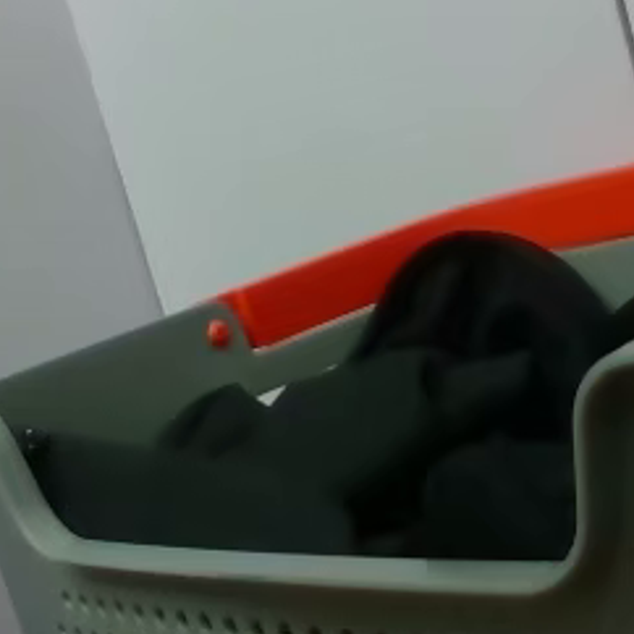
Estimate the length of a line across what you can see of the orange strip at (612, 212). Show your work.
True size ≈ 2.3 cm
Edges: (602, 174), (619, 237)
Size in pixels = √((619 - 602)² + (237 - 174)²) = 65 px
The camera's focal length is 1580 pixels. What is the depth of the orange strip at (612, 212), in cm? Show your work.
Distance = focal length × true size / size in pixels = 1580 × 2.3 / 65 = 55.9 cm
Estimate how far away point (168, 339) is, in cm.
53.0
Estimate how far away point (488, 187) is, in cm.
61.8
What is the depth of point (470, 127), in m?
0.617
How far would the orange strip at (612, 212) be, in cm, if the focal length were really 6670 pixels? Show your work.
Distance = focal length × true size / size in pixels = 6670 × 2.3 / 65 = 236.0 cm
